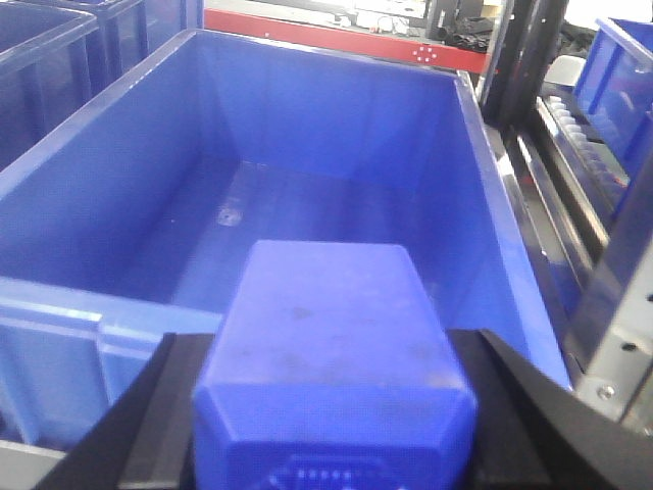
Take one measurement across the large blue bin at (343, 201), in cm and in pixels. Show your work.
Actual span ≈ 36.0 cm
Opposite edges: (28, 152), (517, 228)
Span in the image = √((517 − 28)² + (228 − 152)²) = 495 px
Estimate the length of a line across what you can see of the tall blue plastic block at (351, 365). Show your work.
Actual span ≈ 3.7 cm
Opposite edges: (204, 365), (458, 365)
Span in the image = 458 − 204 = 254 px
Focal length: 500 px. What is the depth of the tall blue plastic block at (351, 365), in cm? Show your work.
Depth = focal length × actual span ÷ span in the image = 500 × 3.7 ÷ 254 = 7.3 cm
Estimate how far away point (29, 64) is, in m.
0.555
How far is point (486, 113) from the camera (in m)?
0.965
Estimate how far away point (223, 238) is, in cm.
57.0
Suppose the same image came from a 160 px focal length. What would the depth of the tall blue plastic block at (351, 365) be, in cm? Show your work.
Depth = focal length × actual span ÷ span in the image = 160 × 3.7 ÷ 254 = 2.3 cm
